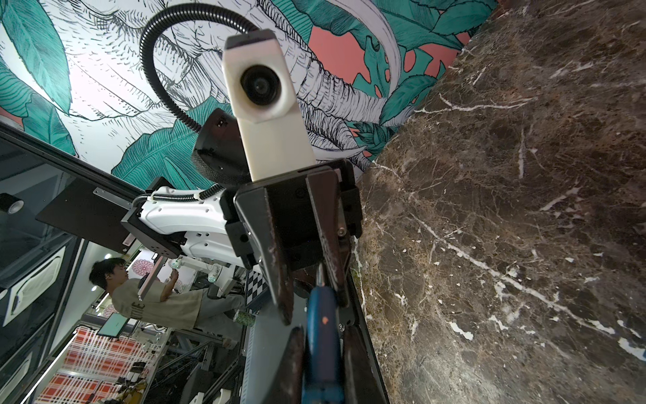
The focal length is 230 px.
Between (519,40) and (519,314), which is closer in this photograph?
(519,314)

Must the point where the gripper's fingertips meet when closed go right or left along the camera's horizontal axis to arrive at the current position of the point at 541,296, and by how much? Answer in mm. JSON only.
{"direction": "right", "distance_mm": 234}

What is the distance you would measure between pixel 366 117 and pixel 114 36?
2.022 ft

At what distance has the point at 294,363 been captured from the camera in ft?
0.227

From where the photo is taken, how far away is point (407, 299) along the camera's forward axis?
0.366 meters

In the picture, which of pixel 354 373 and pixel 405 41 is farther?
pixel 405 41

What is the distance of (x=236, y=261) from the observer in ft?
1.393

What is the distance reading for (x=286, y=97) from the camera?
0.130 m

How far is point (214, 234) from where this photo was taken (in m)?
0.413

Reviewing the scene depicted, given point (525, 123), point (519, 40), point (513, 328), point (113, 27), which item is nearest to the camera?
point (513, 328)

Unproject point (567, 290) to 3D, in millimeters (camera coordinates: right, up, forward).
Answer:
(246, -75, 224)

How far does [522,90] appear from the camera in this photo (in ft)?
1.215

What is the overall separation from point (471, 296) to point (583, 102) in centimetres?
27.4

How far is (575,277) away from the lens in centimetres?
22.4

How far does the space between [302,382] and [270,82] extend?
130mm

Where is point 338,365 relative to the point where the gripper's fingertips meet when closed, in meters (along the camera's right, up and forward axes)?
(0.006, 0.006, -0.025)

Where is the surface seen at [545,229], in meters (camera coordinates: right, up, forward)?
(0.261, -0.021, 0.262)

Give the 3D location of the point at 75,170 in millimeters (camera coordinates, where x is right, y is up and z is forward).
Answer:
(-663, 99, 611)

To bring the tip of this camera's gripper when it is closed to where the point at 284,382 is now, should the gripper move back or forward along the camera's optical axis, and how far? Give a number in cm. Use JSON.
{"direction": "back", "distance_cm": 3.1}

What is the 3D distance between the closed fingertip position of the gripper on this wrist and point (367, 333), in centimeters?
35.4

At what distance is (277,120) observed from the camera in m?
0.144

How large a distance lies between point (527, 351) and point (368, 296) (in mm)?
241

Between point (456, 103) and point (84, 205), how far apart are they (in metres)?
1.039

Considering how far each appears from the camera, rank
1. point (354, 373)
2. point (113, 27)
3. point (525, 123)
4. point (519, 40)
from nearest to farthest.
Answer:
point (354, 373) → point (525, 123) → point (519, 40) → point (113, 27)

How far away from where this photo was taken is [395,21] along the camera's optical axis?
0.553 meters

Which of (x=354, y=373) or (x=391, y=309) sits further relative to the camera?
(x=391, y=309)

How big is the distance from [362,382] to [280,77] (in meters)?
0.132
